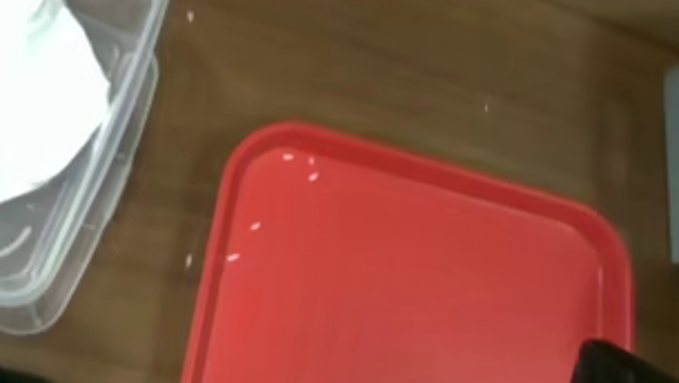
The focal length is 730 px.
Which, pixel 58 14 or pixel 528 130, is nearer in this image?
pixel 58 14

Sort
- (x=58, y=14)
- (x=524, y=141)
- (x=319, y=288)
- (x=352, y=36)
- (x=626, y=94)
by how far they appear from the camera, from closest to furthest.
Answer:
(x=58, y=14) → (x=319, y=288) → (x=352, y=36) → (x=524, y=141) → (x=626, y=94)

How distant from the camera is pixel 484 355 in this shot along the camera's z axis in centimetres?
49.7

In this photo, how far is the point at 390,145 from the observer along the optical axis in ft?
1.590

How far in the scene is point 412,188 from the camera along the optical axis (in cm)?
50.0

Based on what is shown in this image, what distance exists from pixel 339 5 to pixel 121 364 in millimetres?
282

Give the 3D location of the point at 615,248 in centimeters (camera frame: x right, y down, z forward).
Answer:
(18.8, 3.7, 54.2)

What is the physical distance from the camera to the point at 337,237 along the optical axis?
0.471m

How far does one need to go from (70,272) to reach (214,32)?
182 mm

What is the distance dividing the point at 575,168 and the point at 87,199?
367 mm

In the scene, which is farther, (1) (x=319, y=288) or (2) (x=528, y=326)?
(2) (x=528, y=326)

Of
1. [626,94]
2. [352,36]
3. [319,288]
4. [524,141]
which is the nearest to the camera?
[319,288]

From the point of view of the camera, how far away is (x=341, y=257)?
0.469m

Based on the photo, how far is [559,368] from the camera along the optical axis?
51.8 cm

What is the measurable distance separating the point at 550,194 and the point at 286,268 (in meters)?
0.197

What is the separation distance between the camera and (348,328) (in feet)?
1.516

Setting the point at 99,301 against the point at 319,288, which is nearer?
the point at 99,301

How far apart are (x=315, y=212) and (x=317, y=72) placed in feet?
0.321

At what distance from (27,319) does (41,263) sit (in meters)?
0.032

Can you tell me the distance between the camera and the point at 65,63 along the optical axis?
385 millimetres

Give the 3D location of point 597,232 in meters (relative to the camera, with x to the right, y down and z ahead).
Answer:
(0.177, 0.027, 0.545)

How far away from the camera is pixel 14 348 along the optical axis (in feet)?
1.250

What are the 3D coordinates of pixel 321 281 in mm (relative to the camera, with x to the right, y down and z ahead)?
(-13, 55, 461)
